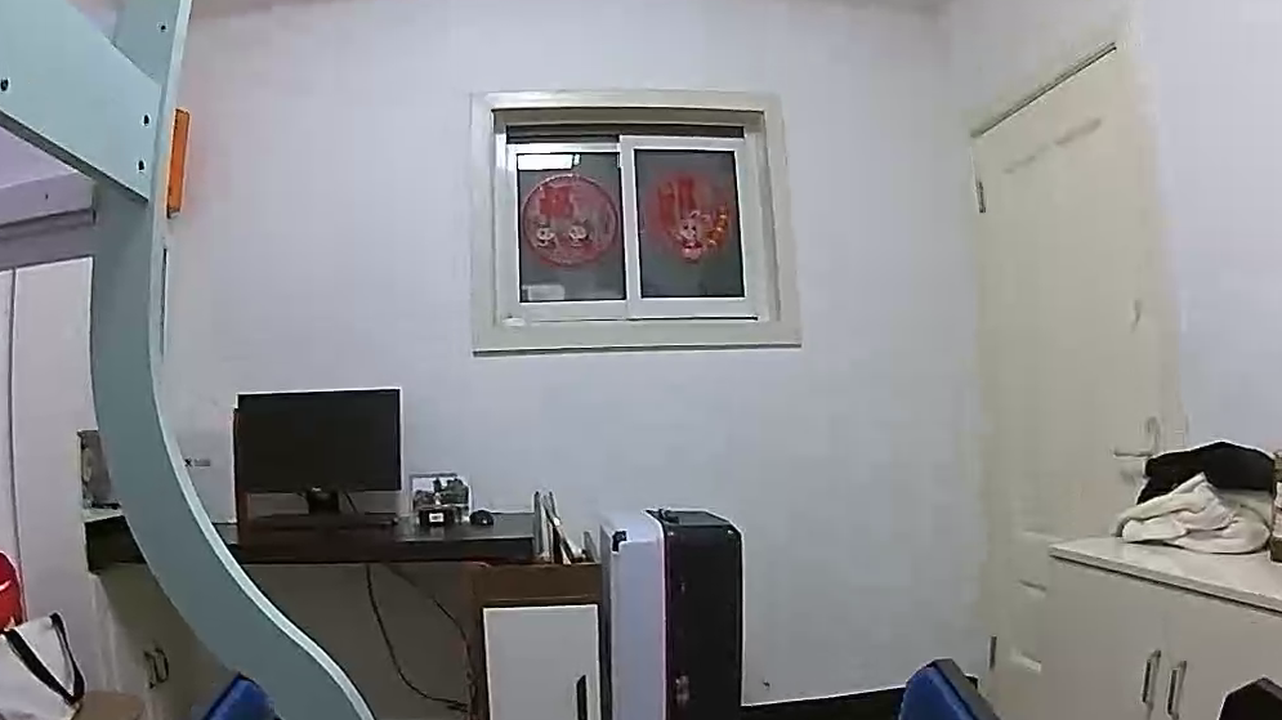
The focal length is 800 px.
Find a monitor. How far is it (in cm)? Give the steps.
Location: (306, 438)
Edge pixels: (316, 391), (318, 493)
Size in pixels = √((318 - 316)² + (493 - 391)²) = 102 px
True size ≈ 29.9 cm
Distance from the camera = focal length · true size / size in pixels = 800 · 29.9 / 102 = 234.5 cm
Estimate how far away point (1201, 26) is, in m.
1.22
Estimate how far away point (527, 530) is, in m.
2.00
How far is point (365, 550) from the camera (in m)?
1.92
